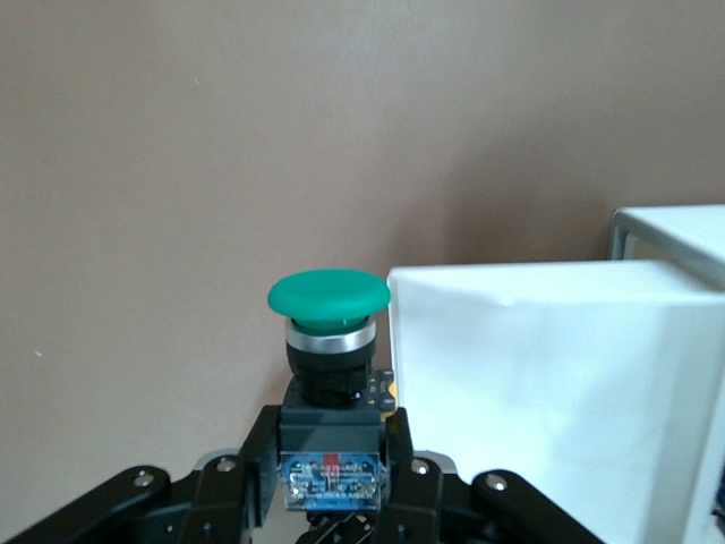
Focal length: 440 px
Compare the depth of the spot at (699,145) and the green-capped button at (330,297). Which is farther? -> spot at (699,145)
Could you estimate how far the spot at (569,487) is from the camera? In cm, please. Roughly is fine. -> 28
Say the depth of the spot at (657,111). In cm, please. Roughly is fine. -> 30
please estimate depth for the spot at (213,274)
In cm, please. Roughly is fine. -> 38
